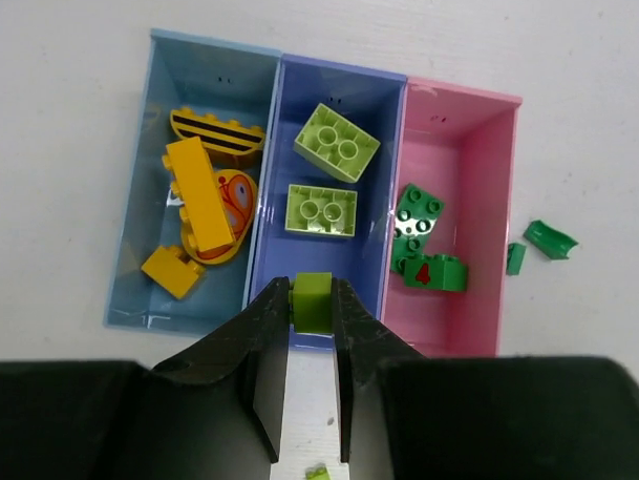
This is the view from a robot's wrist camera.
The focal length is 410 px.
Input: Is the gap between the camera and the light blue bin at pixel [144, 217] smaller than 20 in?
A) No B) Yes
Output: B
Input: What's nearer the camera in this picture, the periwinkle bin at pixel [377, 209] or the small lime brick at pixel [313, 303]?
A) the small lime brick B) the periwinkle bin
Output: A
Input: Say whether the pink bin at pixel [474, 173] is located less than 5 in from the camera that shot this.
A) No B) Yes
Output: A
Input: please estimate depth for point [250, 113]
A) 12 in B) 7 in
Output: A
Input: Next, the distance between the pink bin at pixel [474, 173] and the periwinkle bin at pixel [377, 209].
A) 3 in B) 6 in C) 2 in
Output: A
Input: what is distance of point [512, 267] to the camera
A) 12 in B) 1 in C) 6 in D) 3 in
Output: A
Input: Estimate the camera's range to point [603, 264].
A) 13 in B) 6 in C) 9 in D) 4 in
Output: A
